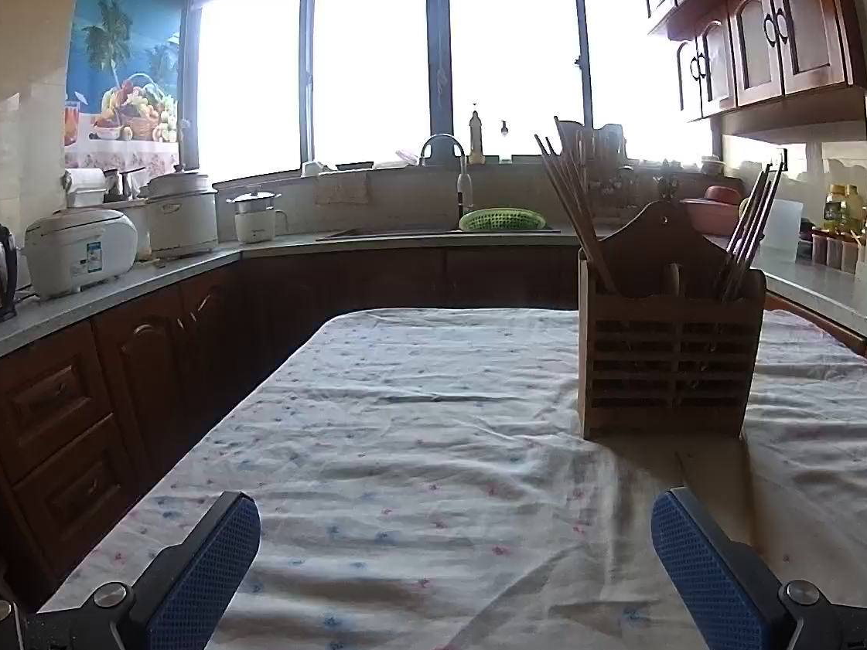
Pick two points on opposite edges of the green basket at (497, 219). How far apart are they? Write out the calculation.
Physical size ≈ 28.2 cm
Opposite edges: (460, 220), (543, 218)
Apparent size = √((543 - 460)² + (220 - 218)²) = 83 px
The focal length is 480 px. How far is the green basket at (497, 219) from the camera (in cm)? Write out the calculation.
Distance from the camera = focal length · physical size / apparent size = 480 · 28.2 / 83 = 163.1 cm
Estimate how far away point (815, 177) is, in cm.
119.1
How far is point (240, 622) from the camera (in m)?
0.20
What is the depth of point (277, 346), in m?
1.59
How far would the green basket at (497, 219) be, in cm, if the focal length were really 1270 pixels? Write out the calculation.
Distance from the camera = focal length · physical size / apparent size = 1270 · 28.2 / 83 = 431.5 cm
